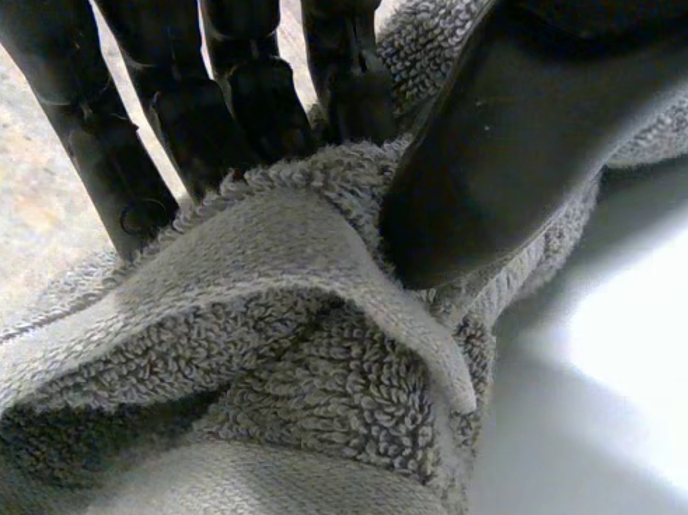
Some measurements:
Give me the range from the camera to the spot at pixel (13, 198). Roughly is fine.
49 cm

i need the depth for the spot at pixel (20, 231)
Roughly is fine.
49 cm

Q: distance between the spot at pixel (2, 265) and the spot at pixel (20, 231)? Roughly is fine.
4 cm

